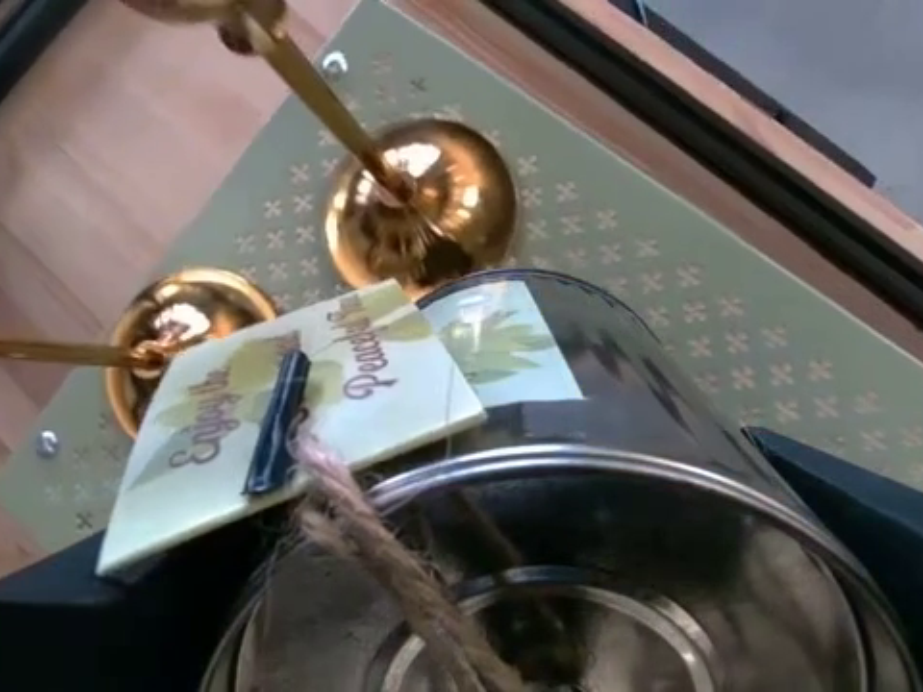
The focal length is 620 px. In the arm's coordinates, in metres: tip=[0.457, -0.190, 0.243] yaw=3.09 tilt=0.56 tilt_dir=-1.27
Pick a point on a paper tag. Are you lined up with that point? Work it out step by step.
Paper tag: at (393, 400)
Spot straight below the gripper: (535, 450)
Offset right in the picture ~ -0.012 m
Offset up in the picture ~ 0.006 m
Picture right, in the arm's axes = (cos(yaw), sin(yaw)) = (cos(3.09), sin(3.09)) = (-0.999, 0.052)
Picture up, in the arm's axes = (-sin(yaw), cos(yaw)) = (-0.052, -0.999)
Move = offset right * picture right + offset up * picture up = -0.012 * (-0.999, 0.052) + 0.006 * (-0.052, -0.999) = (0.012, -0.007) m
Goal = tip + move = (0.457, -0.190) + (0.012, -0.007) = (0.469, -0.197) m
Length of the move = sqrt(0.012**2 + (-0.007)**2) = 0.014 m
Lined up (within 0.02 m)? 0.014 < 0.02, so yes
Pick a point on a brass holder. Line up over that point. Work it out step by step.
Brass holder: at (422, 200)
Spot straight below the gripper: (535, 450)
Offset right in the picture ~ -0.043 m
Offset up in the picture ~ 0.077 m
Picture right, in the arm's axes = (cos(yaw), sin(yaw)) = (cos(3.09), sin(3.09)) = (-0.999, 0.052)
Picture up, in the arm's axes = (-sin(yaw), cos(yaw)) = (-0.052, -0.999)
Move = offset right * picture right + offset up * picture up = -0.043 * (-0.999, 0.052) + 0.077 * (-0.052, -0.999) = (0.039, -0.079) m
Goal = tip + move = (0.457, -0.190) + (0.039, -0.079) = (0.496, -0.269) m
Length of the move = sqrt(0.039**2 + (-0.079)**2) = 0.088 m
Lined up before moving (within 0.02 m)? 0.088 >= 0.02, so no
